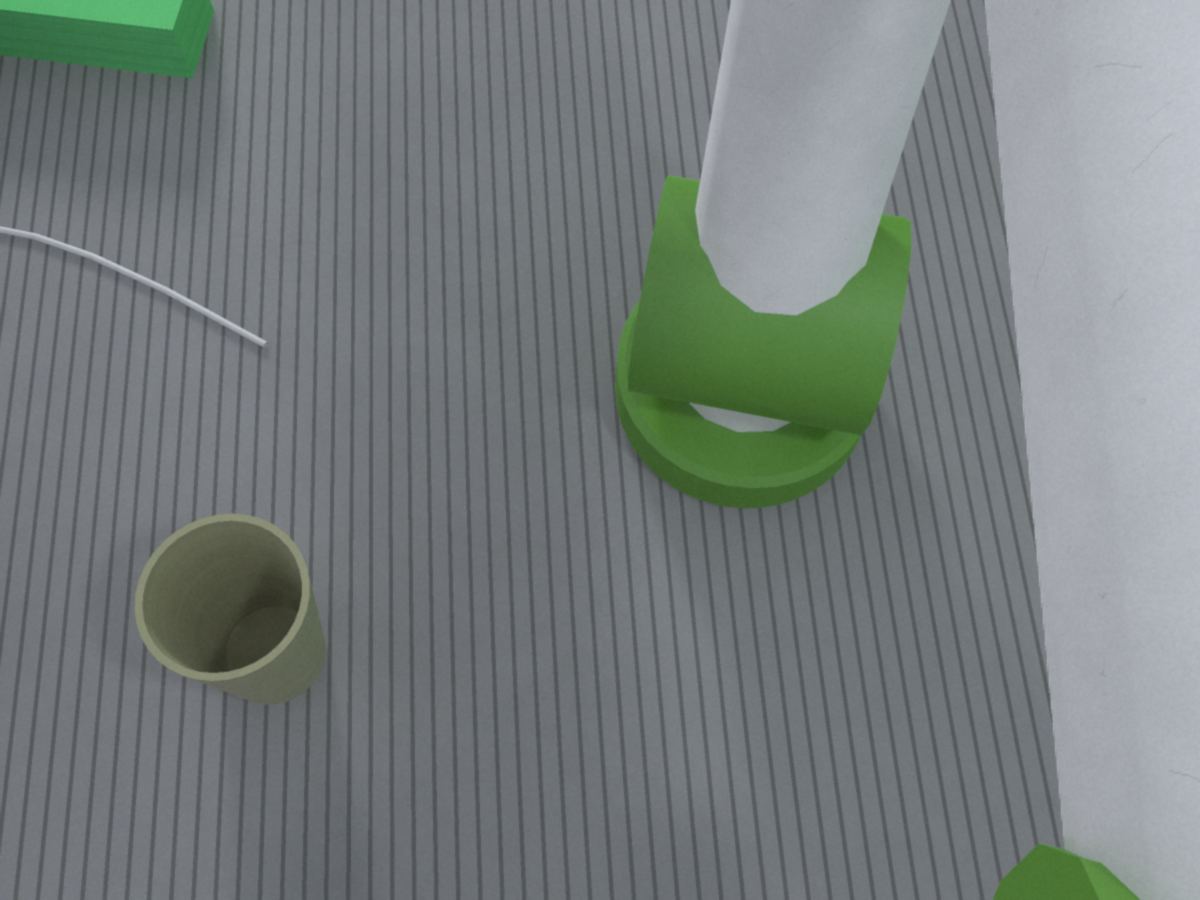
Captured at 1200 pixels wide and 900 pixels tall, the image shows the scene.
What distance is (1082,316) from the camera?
211mm

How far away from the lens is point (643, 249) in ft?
2.211

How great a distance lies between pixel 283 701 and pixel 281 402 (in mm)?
151

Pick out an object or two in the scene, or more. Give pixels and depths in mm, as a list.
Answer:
- cup [232,609]: 574 mm

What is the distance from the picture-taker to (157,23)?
0.677 meters

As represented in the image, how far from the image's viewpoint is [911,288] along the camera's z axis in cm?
66.8

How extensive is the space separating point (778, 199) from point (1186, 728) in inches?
12.05

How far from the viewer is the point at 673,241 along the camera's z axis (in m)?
0.515

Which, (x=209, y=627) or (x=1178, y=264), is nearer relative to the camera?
(x=1178, y=264)

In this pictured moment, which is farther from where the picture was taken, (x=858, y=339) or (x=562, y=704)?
(x=562, y=704)

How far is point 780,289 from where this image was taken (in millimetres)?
501

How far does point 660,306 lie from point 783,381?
2.36 inches

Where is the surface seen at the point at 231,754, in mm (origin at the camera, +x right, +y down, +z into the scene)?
(-164, 136, 567)

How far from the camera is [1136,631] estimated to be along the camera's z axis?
0.200 metres

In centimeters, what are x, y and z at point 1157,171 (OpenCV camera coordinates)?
(8.8, -4.4, 20.1)

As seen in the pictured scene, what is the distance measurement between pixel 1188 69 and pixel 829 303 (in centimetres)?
31.0

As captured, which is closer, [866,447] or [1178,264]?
[1178,264]

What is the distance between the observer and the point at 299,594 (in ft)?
1.833
